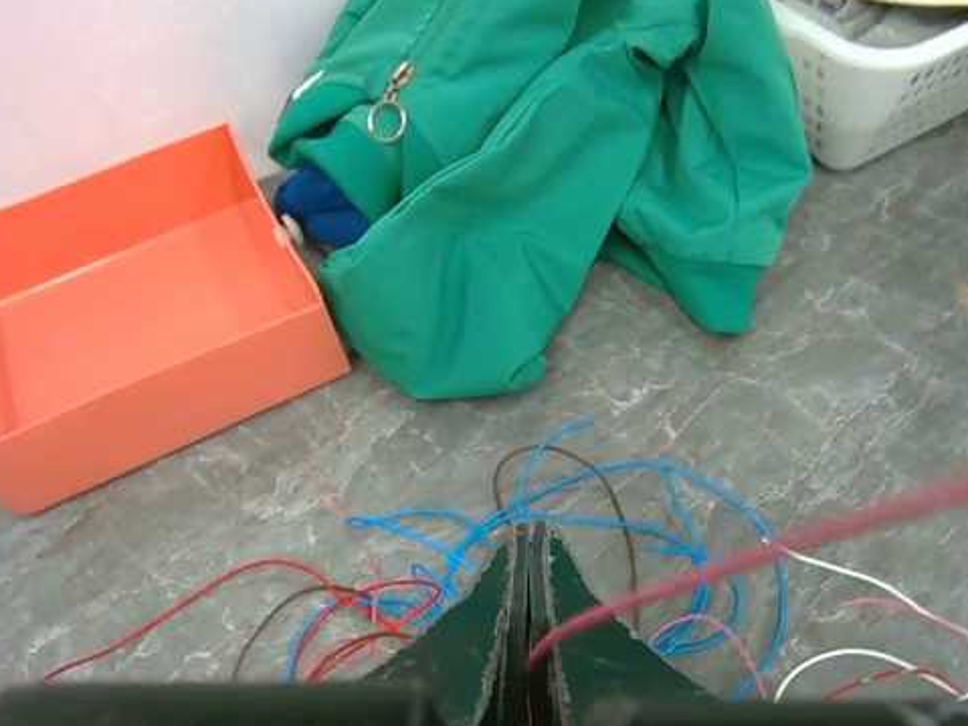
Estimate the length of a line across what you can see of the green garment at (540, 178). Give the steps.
Real size ~ 25.0 cm
Edge pixels: (332, 178), (807, 178)
Size in the image = 807 - 332 = 475 px
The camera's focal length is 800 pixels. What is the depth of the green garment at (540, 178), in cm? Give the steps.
Distance from the camera = focal length * real size / size in the image = 800 * 25.0 / 475 = 42.1 cm
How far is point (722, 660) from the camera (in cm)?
34.5
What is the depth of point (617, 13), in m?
0.413
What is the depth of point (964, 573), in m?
0.358
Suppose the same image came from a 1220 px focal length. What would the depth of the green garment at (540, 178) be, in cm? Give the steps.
Distance from the camera = focal length * real size / size in the image = 1220 * 25.0 / 475 = 64.2 cm
